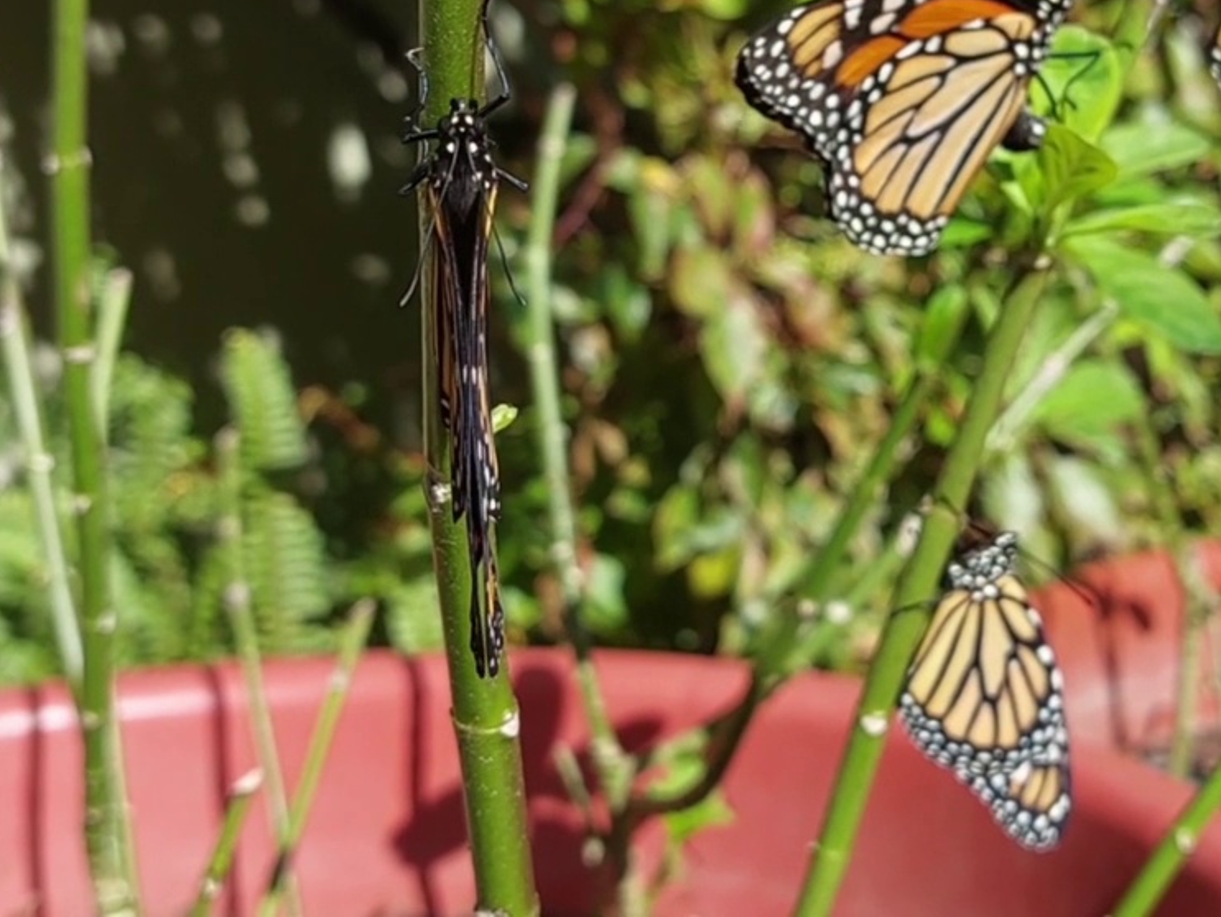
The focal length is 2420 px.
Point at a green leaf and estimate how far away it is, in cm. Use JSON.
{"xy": [1152, 295], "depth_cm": 35.5}
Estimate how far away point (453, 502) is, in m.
0.26
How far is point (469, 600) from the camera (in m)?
0.27
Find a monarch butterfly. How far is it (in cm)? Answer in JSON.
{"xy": [463, 326], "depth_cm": 25.5}
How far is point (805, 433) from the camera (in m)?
0.63
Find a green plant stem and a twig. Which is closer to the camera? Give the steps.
Green plant stem: pixel (560, 481), depth ≈ 45.2 cm
Twig: pixel (13, 338), depth ≈ 39.1 cm
Depths: 39.1 < 45.2
Closer to the camera: twig
